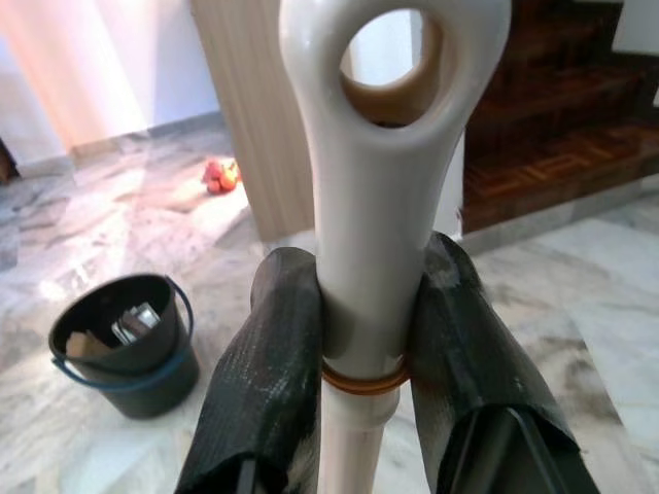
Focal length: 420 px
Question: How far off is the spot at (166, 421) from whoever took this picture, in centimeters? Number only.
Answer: 98.2

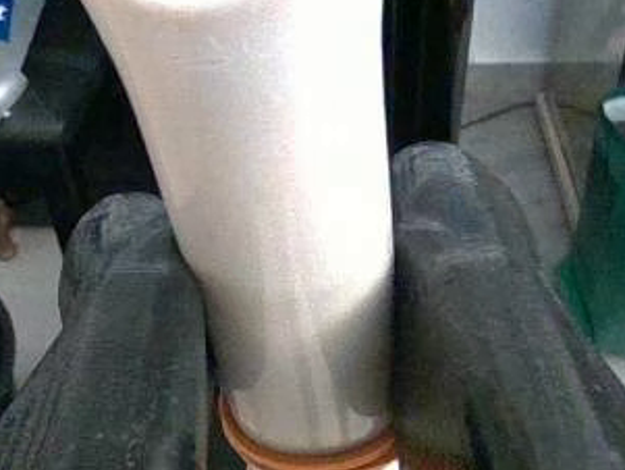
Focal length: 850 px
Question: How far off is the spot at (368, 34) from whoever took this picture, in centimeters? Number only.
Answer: 6.6

